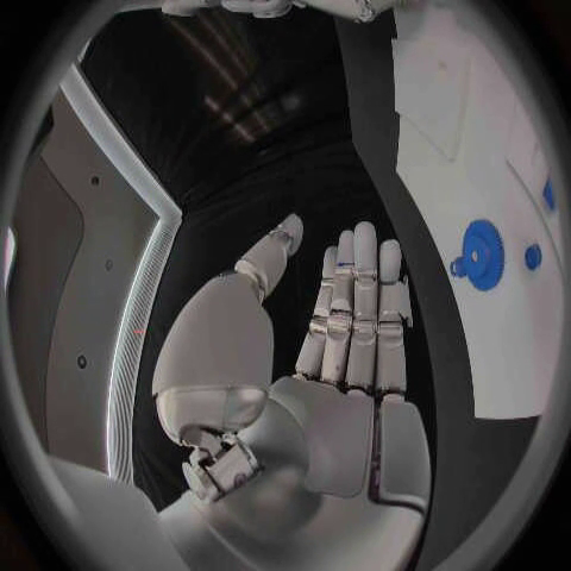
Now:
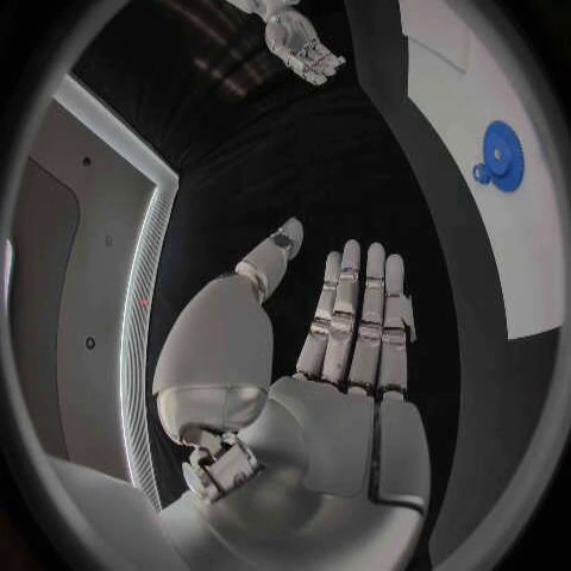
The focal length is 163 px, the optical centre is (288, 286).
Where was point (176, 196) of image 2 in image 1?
[178, 233]
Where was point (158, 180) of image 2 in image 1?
[162, 212]
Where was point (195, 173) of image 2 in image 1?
[198, 212]
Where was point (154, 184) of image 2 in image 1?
[157, 217]
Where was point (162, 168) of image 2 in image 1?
[166, 201]
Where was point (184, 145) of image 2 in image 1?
[190, 183]
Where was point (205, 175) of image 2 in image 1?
[207, 217]
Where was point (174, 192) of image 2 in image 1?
[176, 227]
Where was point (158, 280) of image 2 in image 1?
[154, 313]
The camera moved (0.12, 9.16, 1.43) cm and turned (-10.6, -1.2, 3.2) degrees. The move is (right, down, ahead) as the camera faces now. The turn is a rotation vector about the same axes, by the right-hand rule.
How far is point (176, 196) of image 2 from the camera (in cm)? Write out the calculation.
In image 1: (178, 233)
Lens distortion: too large to triangulate
Depth ≈ 139.5 cm
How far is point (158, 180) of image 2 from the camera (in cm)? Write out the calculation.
In image 1: (162, 212)
Lens distortion: too large to triangulate
Depth ≈ 118.2 cm
